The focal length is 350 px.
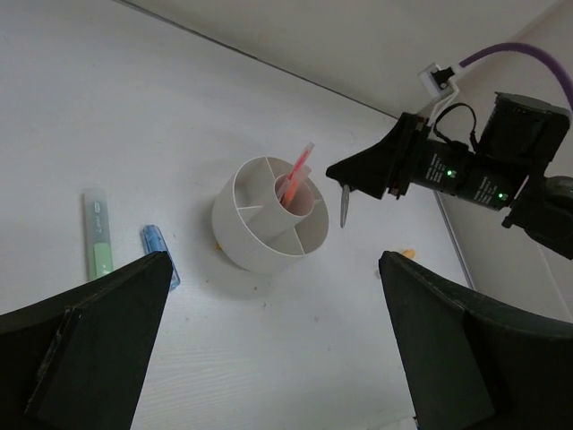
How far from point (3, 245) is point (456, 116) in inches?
39.84

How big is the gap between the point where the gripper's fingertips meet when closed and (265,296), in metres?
0.355

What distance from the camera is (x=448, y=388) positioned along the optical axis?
0.088 meters

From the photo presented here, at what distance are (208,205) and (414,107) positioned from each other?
29.00 inches

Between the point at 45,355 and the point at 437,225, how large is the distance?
34.29 inches

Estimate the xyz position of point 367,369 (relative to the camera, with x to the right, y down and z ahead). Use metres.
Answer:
(0.120, 0.229, 0.535)

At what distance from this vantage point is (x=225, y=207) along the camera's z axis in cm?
43.4

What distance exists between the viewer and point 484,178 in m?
0.371

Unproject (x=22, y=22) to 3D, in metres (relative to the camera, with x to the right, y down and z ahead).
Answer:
(-0.359, -0.266, 0.469)

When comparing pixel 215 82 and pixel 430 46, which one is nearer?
pixel 215 82

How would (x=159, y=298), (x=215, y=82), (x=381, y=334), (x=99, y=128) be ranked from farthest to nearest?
(x=215, y=82) → (x=381, y=334) → (x=99, y=128) → (x=159, y=298)

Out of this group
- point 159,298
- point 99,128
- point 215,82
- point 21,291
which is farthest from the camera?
point 215,82

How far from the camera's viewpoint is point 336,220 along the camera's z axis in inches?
25.45

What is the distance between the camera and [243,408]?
407 millimetres

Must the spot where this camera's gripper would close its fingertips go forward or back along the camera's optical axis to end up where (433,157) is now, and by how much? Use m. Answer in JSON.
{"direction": "forward", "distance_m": 0.238}

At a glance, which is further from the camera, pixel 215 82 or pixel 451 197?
pixel 451 197

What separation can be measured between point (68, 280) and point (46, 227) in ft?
0.214

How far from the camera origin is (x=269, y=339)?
1.525 ft

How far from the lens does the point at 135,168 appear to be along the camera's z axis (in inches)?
18.35

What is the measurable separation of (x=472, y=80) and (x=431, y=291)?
1013 mm

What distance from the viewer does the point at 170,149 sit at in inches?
20.15

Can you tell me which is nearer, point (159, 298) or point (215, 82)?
point (159, 298)

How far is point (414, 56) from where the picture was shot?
0.816 metres

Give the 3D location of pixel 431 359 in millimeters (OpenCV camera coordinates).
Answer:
(40, 39, 98)

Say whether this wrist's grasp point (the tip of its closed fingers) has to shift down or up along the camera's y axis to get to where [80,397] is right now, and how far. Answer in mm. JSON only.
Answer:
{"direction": "down", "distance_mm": 28}

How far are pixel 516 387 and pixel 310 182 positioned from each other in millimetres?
451

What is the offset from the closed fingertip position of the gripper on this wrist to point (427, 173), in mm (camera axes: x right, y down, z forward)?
(163, -69, 246)
